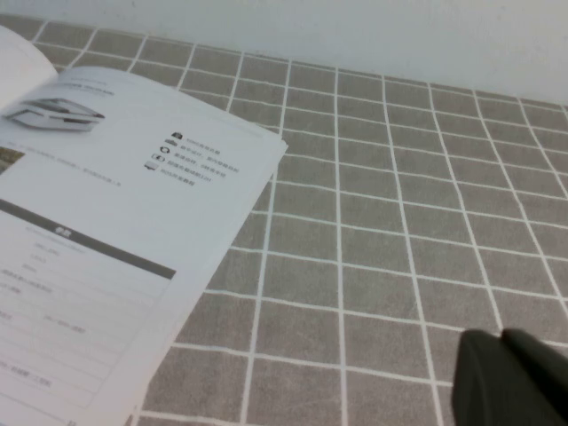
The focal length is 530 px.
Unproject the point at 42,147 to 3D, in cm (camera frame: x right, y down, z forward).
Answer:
(-16.1, -5.4, 36.5)

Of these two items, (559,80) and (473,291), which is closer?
(473,291)

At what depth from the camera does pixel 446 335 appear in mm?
309

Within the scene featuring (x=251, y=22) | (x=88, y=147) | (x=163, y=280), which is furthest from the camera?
(x=251, y=22)

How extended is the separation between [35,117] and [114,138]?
0.185ft

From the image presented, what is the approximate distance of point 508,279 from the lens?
356mm

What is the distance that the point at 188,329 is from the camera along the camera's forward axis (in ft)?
0.928

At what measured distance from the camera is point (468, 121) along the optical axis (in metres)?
0.528

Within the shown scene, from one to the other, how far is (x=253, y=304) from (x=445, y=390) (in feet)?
0.367

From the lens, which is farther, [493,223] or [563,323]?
[493,223]

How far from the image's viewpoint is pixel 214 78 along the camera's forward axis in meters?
0.513

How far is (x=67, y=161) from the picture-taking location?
1.181ft

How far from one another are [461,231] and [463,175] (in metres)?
0.079

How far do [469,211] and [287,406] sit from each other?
0.229 m

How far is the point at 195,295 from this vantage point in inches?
11.83

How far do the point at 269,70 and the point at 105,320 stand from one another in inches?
13.73

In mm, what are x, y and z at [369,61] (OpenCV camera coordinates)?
(95, -175, 564)

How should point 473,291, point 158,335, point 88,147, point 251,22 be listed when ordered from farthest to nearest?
point 251,22, point 88,147, point 473,291, point 158,335

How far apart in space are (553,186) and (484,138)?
0.080 meters

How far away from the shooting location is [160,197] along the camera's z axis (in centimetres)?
35.7

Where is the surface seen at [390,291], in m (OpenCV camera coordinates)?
(0.069, 0.040, 0.329)

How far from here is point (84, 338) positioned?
0.266m

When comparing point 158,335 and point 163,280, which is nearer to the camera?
point 158,335
